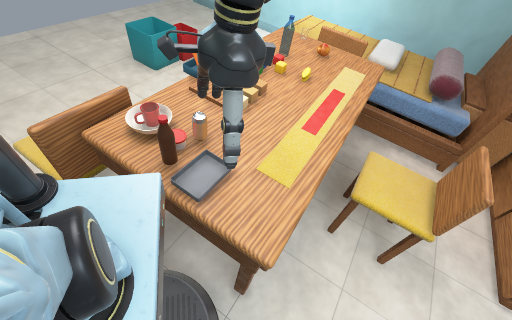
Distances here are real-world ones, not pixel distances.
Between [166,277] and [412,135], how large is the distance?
7.536 feet

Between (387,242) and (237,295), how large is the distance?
111.0 centimetres

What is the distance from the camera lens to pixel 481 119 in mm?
2007

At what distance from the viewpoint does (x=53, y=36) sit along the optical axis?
9.393ft

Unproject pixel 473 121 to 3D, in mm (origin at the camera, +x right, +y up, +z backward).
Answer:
(1922, 340, -2122)

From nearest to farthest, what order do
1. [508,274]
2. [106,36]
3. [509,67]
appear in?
1. [508,274]
2. [509,67]
3. [106,36]

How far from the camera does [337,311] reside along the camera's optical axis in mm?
1368

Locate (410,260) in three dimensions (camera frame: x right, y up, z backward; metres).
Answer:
(1.054, -0.686, -1.639)

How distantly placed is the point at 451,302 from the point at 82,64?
378.1cm

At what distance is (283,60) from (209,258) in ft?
4.468

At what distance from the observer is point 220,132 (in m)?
1.121

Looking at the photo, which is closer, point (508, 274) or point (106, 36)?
point (508, 274)

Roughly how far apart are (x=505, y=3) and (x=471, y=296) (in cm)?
283.6

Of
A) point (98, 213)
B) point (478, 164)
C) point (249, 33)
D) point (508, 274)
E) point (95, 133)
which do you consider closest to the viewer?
point (249, 33)

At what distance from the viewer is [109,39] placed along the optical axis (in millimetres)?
3009

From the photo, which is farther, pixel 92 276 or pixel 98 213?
pixel 98 213

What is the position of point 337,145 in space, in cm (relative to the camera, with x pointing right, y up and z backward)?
(40.1, 7.1, -118.2)

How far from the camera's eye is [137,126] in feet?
3.445

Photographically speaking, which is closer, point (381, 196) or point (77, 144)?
point (77, 144)

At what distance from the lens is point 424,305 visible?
145.8 centimetres

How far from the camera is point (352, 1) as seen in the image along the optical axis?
3.078m

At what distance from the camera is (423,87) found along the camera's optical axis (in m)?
2.225

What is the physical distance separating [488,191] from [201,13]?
439.4 centimetres
